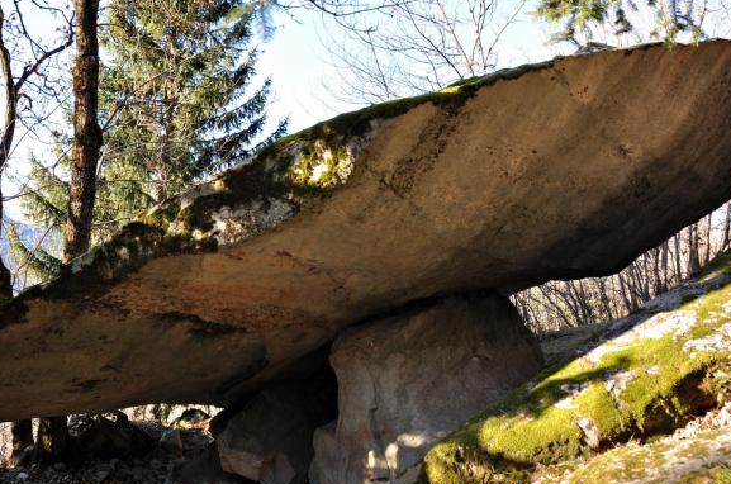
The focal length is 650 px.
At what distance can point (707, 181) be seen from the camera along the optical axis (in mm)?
5502

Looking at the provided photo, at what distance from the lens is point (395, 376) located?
5.23 m

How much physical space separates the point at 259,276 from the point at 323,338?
4.73 feet

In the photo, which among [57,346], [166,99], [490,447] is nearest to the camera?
[490,447]

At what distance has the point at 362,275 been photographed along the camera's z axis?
16.0 feet

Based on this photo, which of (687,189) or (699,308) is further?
(687,189)

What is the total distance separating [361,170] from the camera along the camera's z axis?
13.0 ft

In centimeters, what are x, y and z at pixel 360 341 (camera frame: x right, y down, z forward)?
(-5, 84, 550)

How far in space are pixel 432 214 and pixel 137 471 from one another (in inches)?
195

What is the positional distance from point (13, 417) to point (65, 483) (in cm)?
136

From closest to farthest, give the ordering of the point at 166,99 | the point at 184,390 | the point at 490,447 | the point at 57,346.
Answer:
1. the point at 490,447
2. the point at 57,346
3. the point at 184,390
4. the point at 166,99

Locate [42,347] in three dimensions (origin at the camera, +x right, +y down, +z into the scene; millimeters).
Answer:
(-2457, 804, 4855)

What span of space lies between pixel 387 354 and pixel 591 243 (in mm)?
1930

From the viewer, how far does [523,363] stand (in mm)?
5548

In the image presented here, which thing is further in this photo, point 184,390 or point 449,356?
point 184,390

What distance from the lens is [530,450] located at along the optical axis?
13.3 ft

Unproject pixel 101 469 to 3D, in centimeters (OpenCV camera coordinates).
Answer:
(-294, 253, 719)

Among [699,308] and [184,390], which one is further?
[184,390]

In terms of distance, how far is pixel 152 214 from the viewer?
13.6 ft

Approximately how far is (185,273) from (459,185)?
6.35 ft

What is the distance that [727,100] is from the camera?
491 centimetres

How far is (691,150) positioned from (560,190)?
1165mm

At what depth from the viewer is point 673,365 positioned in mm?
4084
